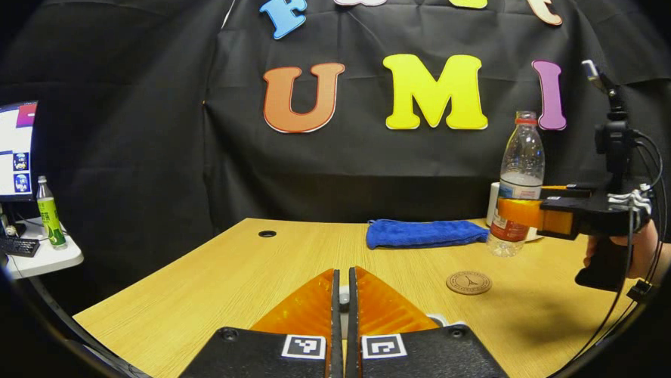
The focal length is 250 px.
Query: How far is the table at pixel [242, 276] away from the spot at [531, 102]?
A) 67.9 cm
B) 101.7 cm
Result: B)
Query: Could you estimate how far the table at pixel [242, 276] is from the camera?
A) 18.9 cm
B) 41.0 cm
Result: B)
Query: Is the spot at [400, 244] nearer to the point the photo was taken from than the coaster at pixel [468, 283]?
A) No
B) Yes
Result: A)
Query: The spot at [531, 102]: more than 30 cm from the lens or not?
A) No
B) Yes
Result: B)
